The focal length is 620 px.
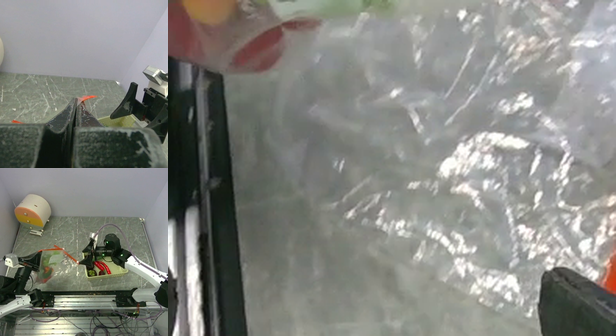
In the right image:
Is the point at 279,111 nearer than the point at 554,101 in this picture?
No

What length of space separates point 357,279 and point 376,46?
184 mm

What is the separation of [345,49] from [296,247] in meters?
0.16

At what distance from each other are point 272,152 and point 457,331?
0.639ft

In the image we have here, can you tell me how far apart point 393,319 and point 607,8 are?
0.877 feet

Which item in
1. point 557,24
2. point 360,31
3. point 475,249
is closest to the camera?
point 475,249

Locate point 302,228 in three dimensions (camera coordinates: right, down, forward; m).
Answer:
(-0.062, 0.042, 0.425)

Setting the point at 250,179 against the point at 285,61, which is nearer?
the point at 250,179

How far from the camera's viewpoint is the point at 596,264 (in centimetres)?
36.5

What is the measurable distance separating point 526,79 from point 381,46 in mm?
115

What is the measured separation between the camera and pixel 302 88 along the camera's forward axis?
1.571ft

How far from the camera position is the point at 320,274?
1.332ft

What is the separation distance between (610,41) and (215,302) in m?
0.33

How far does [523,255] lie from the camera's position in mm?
378

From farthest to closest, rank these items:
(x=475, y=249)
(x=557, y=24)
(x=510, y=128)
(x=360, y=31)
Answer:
(x=360, y=31)
(x=557, y=24)
(x=510, y=128)
(x=475, y=249)

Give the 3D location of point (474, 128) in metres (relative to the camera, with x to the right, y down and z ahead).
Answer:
(0.056, -0.026, 0.424)

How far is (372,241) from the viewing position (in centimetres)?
40.7

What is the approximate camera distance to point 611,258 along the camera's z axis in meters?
0.36

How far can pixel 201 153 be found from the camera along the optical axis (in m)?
0.48

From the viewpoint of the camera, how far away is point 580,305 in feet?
0.38

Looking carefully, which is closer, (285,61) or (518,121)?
(518,121)

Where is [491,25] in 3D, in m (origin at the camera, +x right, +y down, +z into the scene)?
(0.074, -0.105, 0.462)

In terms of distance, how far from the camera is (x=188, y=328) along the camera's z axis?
1.345 feet
